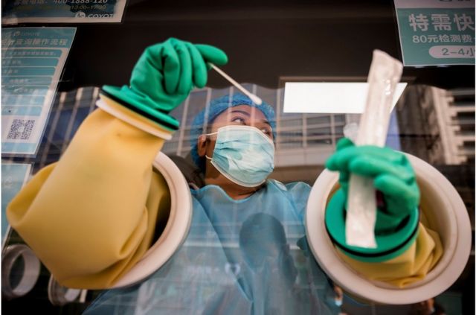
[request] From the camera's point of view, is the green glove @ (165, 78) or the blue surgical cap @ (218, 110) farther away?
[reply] The blue surgical cap.
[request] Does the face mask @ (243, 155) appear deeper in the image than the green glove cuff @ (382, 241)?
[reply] Yep.
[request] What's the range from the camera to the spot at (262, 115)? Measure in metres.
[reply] About 0.930 m.
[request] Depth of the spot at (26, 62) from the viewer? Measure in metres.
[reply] About 0.998 m.
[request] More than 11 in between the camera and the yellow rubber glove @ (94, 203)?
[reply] Yep.
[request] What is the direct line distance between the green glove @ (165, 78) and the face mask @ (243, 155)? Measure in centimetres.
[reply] About 23.2 cm.
